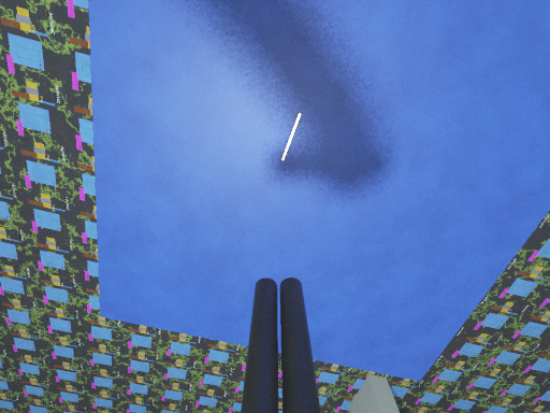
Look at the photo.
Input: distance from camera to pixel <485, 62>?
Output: Its depth is about 12.6 in.
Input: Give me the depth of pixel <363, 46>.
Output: 12.5 in from the camera.
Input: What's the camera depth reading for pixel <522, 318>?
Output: 67.2 in or so.
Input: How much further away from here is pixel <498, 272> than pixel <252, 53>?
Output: About 4.8 in.
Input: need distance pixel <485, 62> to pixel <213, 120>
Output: About 14.8 in apart.
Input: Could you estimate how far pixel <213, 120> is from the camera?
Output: About 14.1 in from the camera.
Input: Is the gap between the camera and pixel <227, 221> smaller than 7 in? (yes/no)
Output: no
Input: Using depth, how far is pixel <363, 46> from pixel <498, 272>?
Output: That's roughly 18.1 in.
